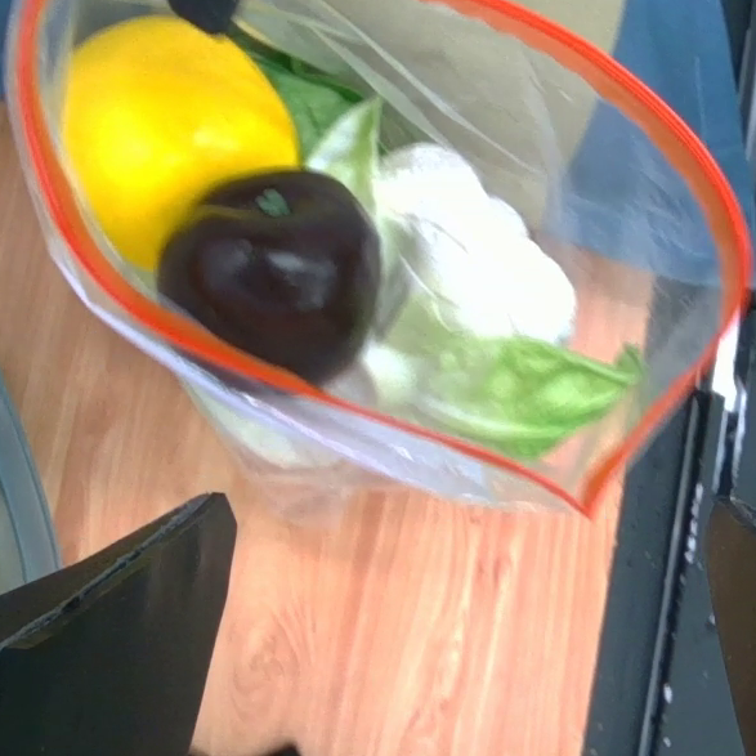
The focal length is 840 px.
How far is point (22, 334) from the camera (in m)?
0.394
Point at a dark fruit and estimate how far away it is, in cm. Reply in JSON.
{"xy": [271, 265], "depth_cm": 22.1}
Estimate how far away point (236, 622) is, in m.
0.402
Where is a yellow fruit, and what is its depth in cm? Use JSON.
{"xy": [173, 107], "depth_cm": 24.0}
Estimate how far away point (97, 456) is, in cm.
39.6
